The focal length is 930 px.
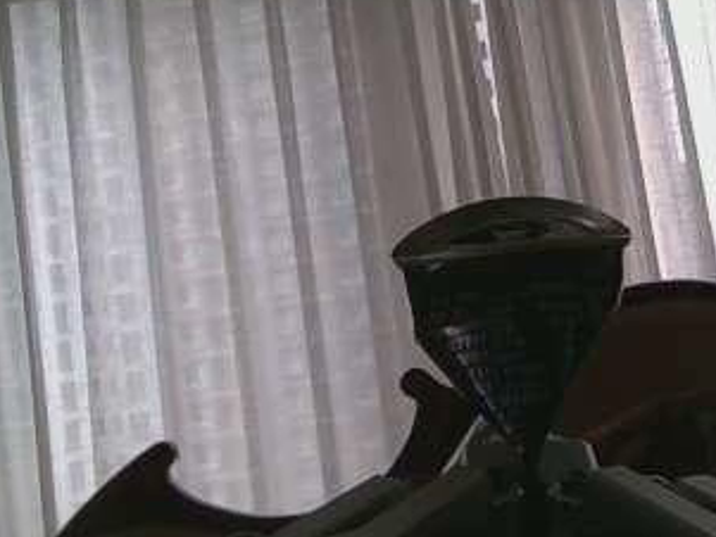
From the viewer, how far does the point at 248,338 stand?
2587 mm

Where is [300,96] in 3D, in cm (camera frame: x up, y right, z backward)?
(48.0, -15.2, -261.3)

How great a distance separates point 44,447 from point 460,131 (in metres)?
1.418

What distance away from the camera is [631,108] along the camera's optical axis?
2.490 meters

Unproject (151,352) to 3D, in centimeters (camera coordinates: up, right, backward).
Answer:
(-22.8, -55.2, -262.5)

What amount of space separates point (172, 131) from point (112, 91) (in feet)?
0.683

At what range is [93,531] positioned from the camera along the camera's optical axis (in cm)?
198.6

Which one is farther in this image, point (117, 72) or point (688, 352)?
point (117, 72)

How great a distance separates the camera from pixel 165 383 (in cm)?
261.3

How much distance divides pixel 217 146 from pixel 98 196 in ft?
1.172

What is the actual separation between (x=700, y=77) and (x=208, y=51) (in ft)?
4.510

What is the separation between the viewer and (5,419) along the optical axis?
2.683 m

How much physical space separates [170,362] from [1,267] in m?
0.551

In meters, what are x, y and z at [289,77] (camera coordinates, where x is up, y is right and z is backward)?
(0.534, -0.186, -2.621)

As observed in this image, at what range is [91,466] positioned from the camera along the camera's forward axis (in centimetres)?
262.8

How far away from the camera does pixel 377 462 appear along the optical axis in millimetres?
2484

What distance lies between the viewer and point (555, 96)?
2.523 meters

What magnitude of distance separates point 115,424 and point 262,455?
41.2 cm

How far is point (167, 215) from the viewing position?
2.644 metres

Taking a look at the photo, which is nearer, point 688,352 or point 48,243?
point 688,352
